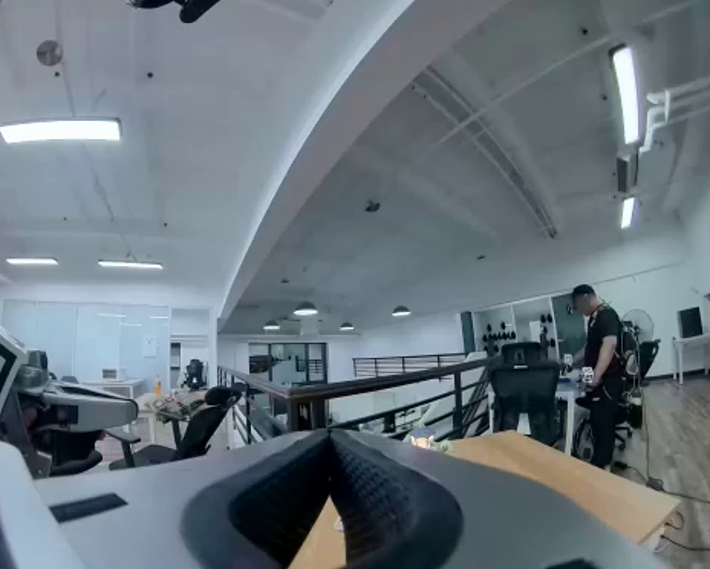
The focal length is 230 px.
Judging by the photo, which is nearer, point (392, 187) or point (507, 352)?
point (507, 352)

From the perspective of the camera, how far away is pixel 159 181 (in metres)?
2.44

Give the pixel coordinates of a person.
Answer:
(599, 367)

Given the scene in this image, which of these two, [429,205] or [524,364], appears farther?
[429,205]

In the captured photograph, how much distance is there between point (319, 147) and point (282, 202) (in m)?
0.49

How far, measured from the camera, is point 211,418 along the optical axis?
1.08 metres

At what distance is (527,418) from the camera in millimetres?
1277

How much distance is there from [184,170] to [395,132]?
2.62 metres

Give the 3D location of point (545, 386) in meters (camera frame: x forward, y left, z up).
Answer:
(1.247, -1.319, -0.644)

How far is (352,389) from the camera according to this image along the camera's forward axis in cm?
120.5

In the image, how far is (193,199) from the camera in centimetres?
293.5

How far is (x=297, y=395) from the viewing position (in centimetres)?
101.0

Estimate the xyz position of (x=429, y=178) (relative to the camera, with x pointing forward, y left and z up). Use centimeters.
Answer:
(318.5, -106.6, 153.7)

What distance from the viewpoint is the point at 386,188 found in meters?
3.37

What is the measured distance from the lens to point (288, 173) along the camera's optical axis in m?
1.21

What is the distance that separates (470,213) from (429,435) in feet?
14.04

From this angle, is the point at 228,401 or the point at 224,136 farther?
the point at 224,136

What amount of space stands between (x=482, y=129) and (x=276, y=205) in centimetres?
238.5
